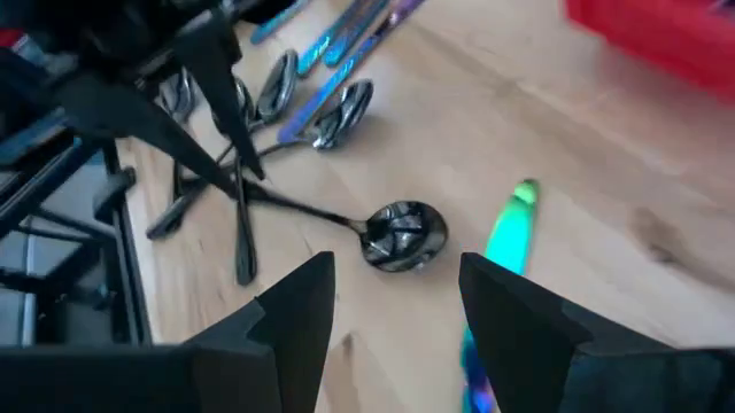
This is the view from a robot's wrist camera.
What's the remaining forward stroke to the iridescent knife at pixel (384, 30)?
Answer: 24.8 centimetres
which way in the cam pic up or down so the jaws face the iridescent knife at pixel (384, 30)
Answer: up
